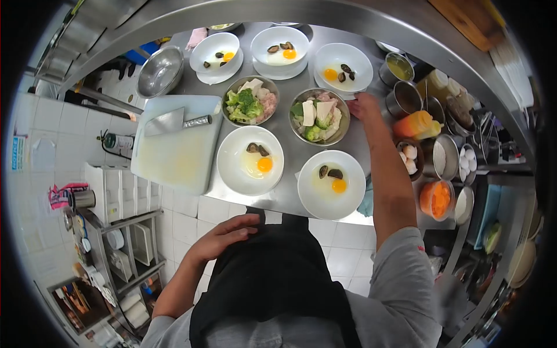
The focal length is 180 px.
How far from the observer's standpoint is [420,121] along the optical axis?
35.2cm

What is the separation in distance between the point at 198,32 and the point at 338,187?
2.821 feet

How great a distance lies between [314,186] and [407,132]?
0.335 metres

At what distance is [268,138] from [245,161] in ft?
0.324

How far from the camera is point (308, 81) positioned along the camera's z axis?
54.1cm

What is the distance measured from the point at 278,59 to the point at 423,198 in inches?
27.83

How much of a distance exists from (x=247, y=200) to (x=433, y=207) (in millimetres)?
649

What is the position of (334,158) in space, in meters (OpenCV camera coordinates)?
(0.169, -0.034, 0.505)

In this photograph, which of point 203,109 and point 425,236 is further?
point 425,236

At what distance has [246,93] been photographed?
0.466 m

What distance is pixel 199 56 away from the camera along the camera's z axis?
1.712 feet

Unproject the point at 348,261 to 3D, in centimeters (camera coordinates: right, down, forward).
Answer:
(59.6, 77.2, 127.1)

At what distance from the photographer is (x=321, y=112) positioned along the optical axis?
0.440 m

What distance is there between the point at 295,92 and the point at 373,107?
0.865ft

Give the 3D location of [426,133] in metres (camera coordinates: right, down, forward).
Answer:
(0.440, -0.107, 0.380)

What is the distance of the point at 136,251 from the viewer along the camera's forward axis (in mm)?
1171

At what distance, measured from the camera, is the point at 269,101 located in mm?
497

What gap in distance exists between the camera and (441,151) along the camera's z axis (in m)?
0.445

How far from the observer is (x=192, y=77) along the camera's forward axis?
561 mm

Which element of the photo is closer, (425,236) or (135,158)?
(135,158)
